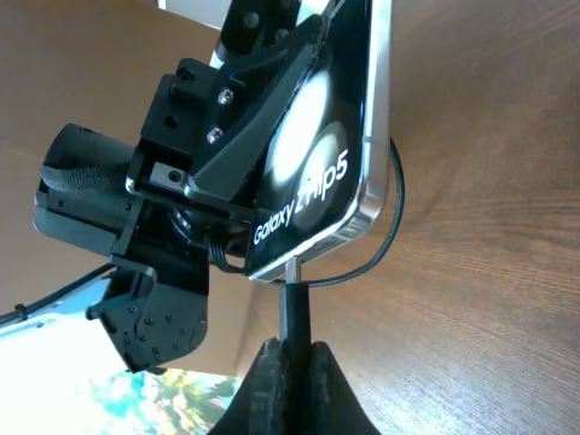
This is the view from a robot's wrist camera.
(1) What's the distance to the surface at (115, 365) from the camera position?
a) 277 millimetres
b) 132 millimetres
c) 30 millimetres
d) 63 millimetres
Solution: a
(2) Quick one: depth of the surface at (451, 196)?
a) 358 millimetres
b) 149 millimetres
c) 231 millimetres
Solution: a
(3) How much deeper does the surface at (471, 50) sit in the image than the surface at (131, 231)?
a) 127 millimetres
b) 268 millimetres
Solution: a
(4) If you measured from the camera, how much farther would the surface at (146, 64) be than the surface at (503, 277)?
a) 1323 millimetres
b) 612 millimetres
Solution: b
(5) Measure the surface at (471, 50) to the surface at (146, 64), straight line.
a) 743 millimetres
b) 1515 millimetres
Solution: a
(6) What's the camera depth reading for the surface at (273, 135)?
a) 150 millimetres
b) 105 millimetres
Solution: a
(7) The surface at (115, 365) to the surface at (503, 277), how far?
a) 285 millimetres
b) 548 millimetres
Solution: a
